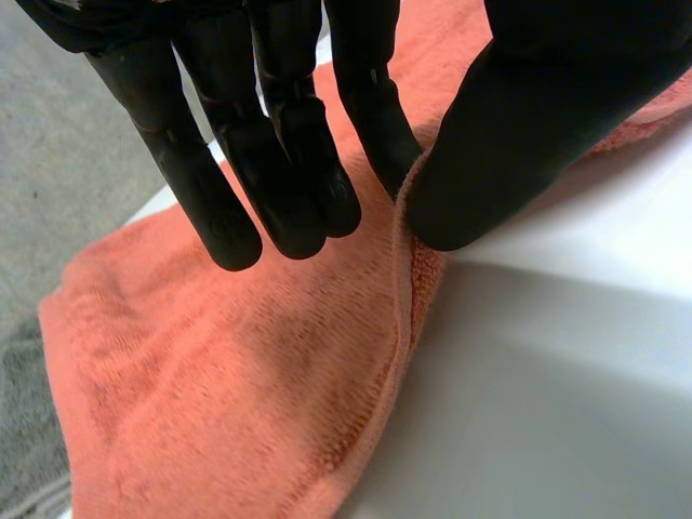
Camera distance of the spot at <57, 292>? 265 mm.
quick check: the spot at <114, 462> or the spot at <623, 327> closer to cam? The spot at <623, 327>.
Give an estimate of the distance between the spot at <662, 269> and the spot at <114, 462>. 202 mm.
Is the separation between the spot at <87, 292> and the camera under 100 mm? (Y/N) N.
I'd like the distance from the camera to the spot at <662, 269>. 121 mm.
